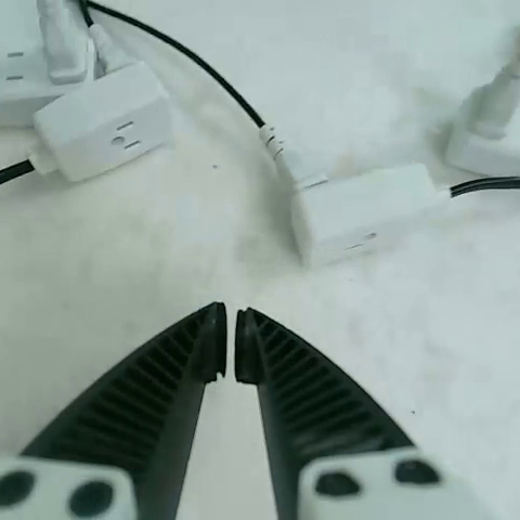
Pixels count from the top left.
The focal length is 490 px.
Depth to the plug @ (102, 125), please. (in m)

Around 0.188 meters.

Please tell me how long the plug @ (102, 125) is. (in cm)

close to 5.1 centimeters

